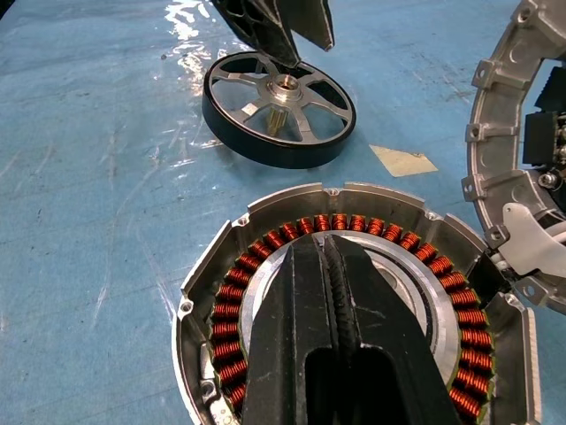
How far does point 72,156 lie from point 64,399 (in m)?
0.142

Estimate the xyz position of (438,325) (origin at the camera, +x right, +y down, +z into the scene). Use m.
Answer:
(0.045, 0.031, 0.098)

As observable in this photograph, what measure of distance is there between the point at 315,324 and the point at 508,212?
7.0 cm

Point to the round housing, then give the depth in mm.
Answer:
(410, 273), 110 mm

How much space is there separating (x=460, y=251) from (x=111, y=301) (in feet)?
0.433

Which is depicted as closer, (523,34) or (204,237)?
(523,34)

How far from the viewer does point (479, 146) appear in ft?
0.356

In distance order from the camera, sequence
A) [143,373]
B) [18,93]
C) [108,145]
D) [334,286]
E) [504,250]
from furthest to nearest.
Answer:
[18,93] > [108,145] > [143,373] > [504,250] > [334,286]

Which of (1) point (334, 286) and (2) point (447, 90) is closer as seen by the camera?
(1) point (334, 286)

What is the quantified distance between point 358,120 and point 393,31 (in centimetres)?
15.4

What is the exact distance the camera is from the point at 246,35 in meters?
0.153

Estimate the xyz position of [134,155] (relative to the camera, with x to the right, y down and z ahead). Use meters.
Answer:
(-0.085, -0.035, 0.204)

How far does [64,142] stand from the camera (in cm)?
21.7

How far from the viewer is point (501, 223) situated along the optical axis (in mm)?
102

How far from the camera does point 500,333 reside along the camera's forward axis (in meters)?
0.101

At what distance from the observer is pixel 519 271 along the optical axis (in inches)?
3.72

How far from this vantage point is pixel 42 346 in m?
0.129

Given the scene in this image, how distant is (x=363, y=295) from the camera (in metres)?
0.069
